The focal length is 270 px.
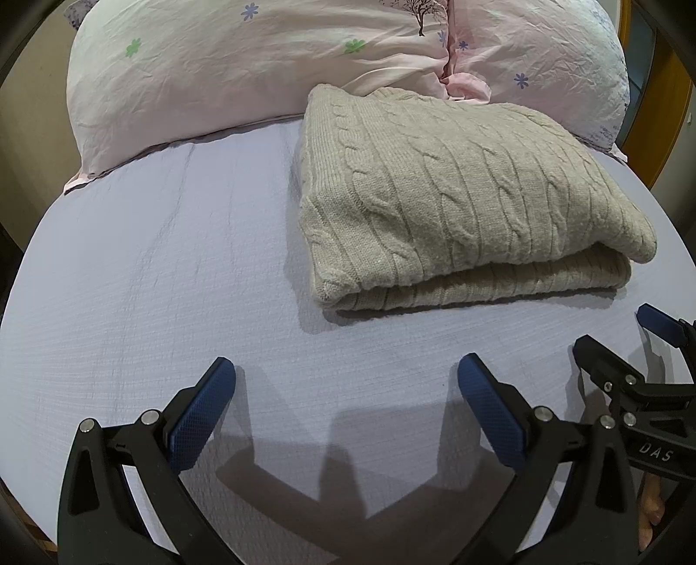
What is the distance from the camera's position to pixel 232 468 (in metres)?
0.081

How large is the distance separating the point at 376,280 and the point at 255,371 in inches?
2.43

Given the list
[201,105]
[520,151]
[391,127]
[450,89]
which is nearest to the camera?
[520,151]

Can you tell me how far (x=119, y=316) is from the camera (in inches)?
4.59

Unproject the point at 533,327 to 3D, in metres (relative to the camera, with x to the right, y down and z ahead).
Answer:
(0.098, 0.021, 0.111)

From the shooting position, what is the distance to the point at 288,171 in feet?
0.591

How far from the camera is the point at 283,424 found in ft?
0.304

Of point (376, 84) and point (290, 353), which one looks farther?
point (376, 84)

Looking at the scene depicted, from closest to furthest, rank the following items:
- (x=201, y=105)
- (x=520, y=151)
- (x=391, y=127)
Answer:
(x=520, y=151), (x=391, y=127), (x=201, y=105)

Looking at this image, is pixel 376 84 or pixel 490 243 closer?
pixel 490 243

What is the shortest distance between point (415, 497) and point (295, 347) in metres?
0.080

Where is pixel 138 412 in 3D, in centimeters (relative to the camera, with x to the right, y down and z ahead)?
(-9.7, 5.9, 8.9)

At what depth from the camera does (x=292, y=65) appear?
0.628 feet

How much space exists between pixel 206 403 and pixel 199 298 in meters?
0.062

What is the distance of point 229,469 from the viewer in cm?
8.1

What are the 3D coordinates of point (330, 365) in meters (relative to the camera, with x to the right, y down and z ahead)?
(-0.005, 0.032, 0.106)

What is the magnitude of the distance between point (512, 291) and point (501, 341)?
0.086 feet

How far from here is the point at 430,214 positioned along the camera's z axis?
9.3cm

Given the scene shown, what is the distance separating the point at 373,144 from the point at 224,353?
0.111 meters

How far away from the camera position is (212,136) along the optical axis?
22.8cm

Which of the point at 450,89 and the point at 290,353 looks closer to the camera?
the point at 290,353

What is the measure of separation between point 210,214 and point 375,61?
0.227 meters

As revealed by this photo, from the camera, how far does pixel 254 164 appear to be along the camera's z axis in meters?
0.188
